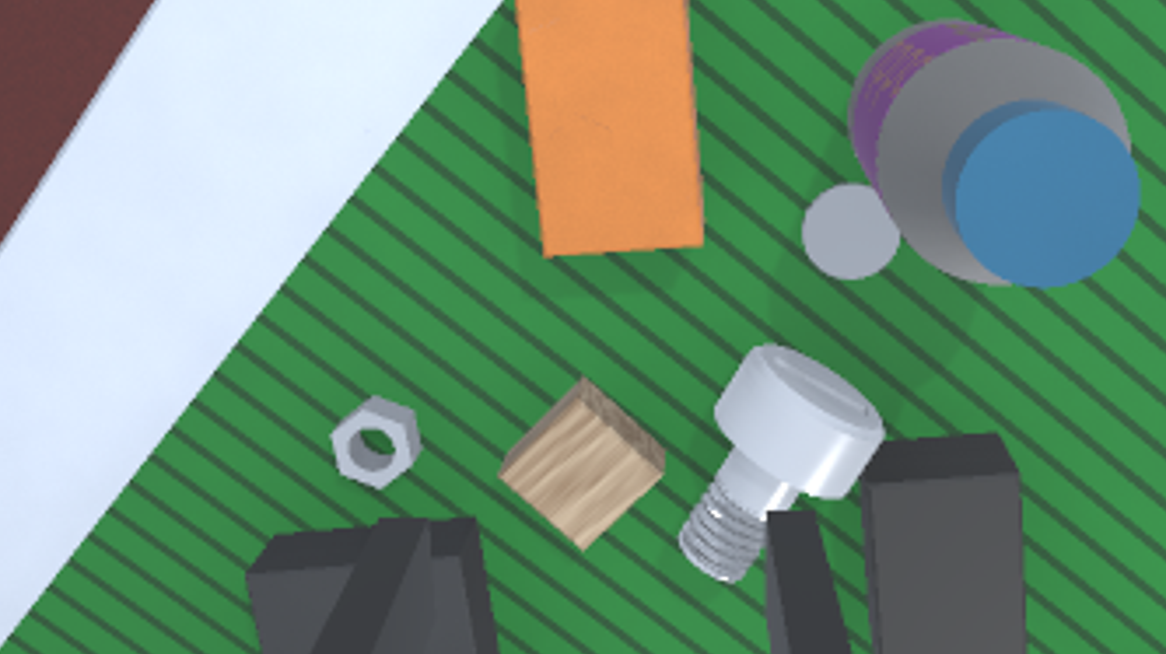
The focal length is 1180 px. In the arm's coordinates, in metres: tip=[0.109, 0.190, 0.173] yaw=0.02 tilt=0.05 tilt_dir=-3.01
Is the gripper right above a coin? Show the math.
Coin: at (849, 232)
Going straight down, the gripper lands at: (662, 256)
Error right in the picture: about 0.047 m
Error up in the picture: about 0.007 m
Picture right, in the arm's axes = (cos(yaw), sin(yaw)) = (cos(0.02), sin(0.02)) = (1.000, 0.020)
Picture up, in the arm's axes = (-sin(yaw), cos(yaw)) = (-0.020, 1.000)
Move = error right * picture right + error up * picture up = 0.047 * (1.000, 0.020) + 0.007 * (-0.020, 1.000) = (0.047, 0.008) m
Target = tip + move = (0.109, 0.190) + (0.047, 0.008) = (0.156, 0.198) m
Distance to move = sqrt(0.047^2 + 0.008^2) = 0.048 m
Lined up (within 0.02 m)? 0.048 >= 0.02, so no
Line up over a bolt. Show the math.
Bolt: at (779, 452)
Going straight down, the gripper lands at: (662, 256)
Error right in the picture: about 0.028 m
Error up in the picture: about -0.037 m
Picture right, in the arm's axes = (cos(yaw), sin(yaw)) = (cos(0.02), sin(0.02)) = (1.000, 0.020)
Picture up, in the arm's axes = (-sin(yaw), cos(yaw)) = (-0.020, 1.000)
Move = error right * picture right + error up * picture up = 0.028 * (1.000, 0.020) + (-0.037) * (-0.020, 1.000) = (0.029, -0.036) m
Target = tip + move = (0.109, 0.190) + (0.029, -0.036) = (0.138, 0.154) m
Distance to move = sqrt(0.029^2 + (-0.036)^2) = 0.046 m
Lined up before the move (within 0.02 m)? 0.046 >= 0.02, so no
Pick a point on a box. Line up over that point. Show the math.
Box: at (611, 106)
Going straight down, the gripper lands at: (662, 256)
Error right in the picture: about -0.009 m
Error up in the picture: about 0.042 m
Picture right, in the arm's axes = (cos(yaw), sin(yaw)) = (cos(0.02), sin(0.02)) = (1.000, 0.020)
Picture up, in the arm's axes = (-sin(yaw), cos(yaw)) = (-0.020, 1.000)
Move = error right * picture right + error up * picture up = -0.009 * (1.000, 0.020) + 0.042 * (-0.020, 1.000) = (-0.010, 0.042) m
Target = tip + move = (0.109, 0.190) + (-0.010, 0.042) = (0.099, 0.232) m
Distance to move = sqrt((-0.010)^2 + 0.042^2) = 0.043 m
Lined up before the move (within 0.02 m)? 0.043 >= 0.02, so no
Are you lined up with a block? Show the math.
Block: at (583, 463)
Going straight down, the gripper lands at: (662, 256)
Error right in the picture: about -0.019 m
Error up in the picture: about -0.049 m
Picture right, in the arm's axes = (cos(yaw), sin(yaw)) = (cos(0.02), sin(0.02)) = (1.000, 0.020)
Picture up, in the arm's axes = (-sin(yaw), cos(yaw)) = (-0.020, 1.000)
Move = error right * picture right + error up * picture up = -0.019 * (1.000, 0.020) + (-0.049) * (-0.020, 1.000) = (-0.018, -0.049) m
Target = tip + move = (0.109, 0.190) + (-0.018, -0.049) = (0.091, 0.141) m
Distance to move = sqrt((-0.018)^2 + (-0.049)^2) = 0.052 m
Lined up (within 0.02 m)? 0.052 >= 0.02, so no
